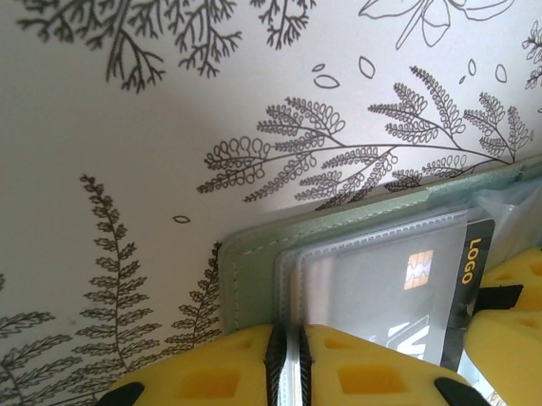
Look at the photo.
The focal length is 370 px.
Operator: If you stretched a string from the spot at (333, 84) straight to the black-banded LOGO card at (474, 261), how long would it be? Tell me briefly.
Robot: Close to 0.070 m.
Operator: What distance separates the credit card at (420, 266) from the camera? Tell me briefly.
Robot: Roughly 0.100 m from the viewpoint.
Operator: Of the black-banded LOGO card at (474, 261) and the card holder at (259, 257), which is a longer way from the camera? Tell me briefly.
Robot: The black-banded LOGO card is more distant.
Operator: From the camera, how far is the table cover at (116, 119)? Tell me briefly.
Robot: The depth is 0.059 m.
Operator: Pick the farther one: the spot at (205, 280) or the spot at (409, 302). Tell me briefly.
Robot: The spot at (409, 302) is further.
